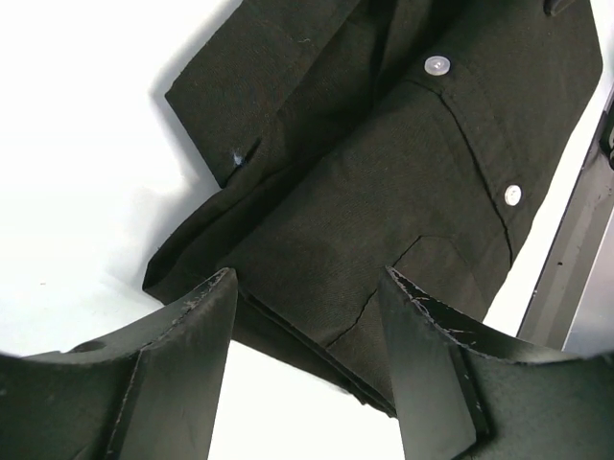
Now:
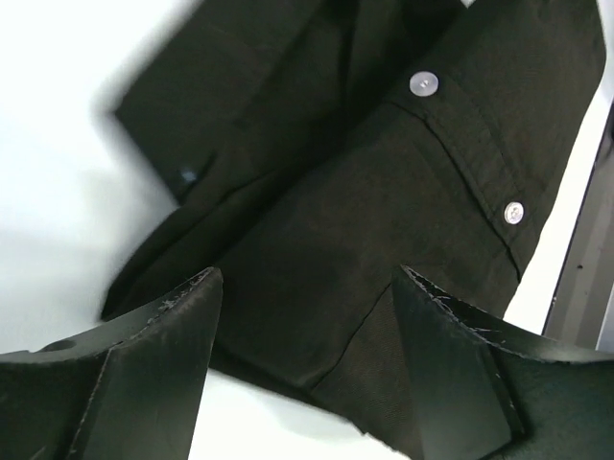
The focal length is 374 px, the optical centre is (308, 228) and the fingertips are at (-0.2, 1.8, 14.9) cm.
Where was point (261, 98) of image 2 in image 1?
[301, 89]
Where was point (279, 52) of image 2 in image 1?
[320, 46]
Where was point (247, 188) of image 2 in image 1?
[281, 172]
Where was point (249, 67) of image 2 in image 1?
[292, 60]
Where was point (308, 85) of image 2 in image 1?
[342, 79]
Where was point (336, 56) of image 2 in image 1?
[369, 52]
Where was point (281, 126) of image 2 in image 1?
[315, 116]
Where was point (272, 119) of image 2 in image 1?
[308, 109]
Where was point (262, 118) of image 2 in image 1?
[299, 108]
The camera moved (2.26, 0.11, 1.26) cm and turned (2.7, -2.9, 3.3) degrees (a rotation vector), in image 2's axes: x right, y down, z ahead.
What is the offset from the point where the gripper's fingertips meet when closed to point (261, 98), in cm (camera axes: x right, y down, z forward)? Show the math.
Same point in image 1: (301, 89)
Lens distortion: small
With the camera's turn undone = (301, 89) rotated by (-2.7, 2.9, -3.3) degrees = (313, 109)
Parallax in x = 313 - 261 = 52 px
Pixels from centre = 313 - 308 = 5 px
Depth = (focal length · move right - pixels from centre · move ahead) / parallax = (374 · 2.26 - 5 · 1.26) / 52 = (845.24 - 6.3) / 52 = 838.94 / 52 = 16.1 cm
Right of the camera = (x - centre x) · depth / focal length = (261 - 308) · 16.1 / 374 = -2.0 cm
Down from the camera = (y - centre y) · depth / focal length = (98 - 228) · 16.1 / 374 = -5.6 cm
Offset = (right, down, depth) - fingertips = (-2.0, -5.6, 16.1) - (-0.2, 1.8, 14.9) = (-1.8, -7.4, 1.2) cm
Is that point where the fingertips would close? no
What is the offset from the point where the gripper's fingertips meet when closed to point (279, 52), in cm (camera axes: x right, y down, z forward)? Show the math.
Same point in image 1: (320, 46)
Lens distortion: small
With the camera's turn undone = (320, 46) rotated by (-2.7, 2.9, -3.3) degrees = (329, 66)
Parallax in x = 329 - 279 = 50 px
Pixels from centre = 329 - 308 = 21 px
Depth = (focal length · move right - pixels from centre · move ahead) / parallax = (374 · 2.26 - 21 · 1.26) / 50 = (845.24 - 26.46) / 50 = 818.78 / 50 = 16.4 cm
Right of the camera = (x - centre x) · depth / focal length = (279 - 308) · 16.4 / 374 = -1.3 cm
Down from the camera = (y - centre y) · depth / focal length = (52 - 228) · 16.4 / 374 = -7.7 cm
Offset = (right, down, depth) - fingertips = (-1.3, -7.7, 16.4) - (-0.2, 1.8, 14.9) = (-1.1, -9.5, 1.5) cm
Is that point where the fingertips would close? no
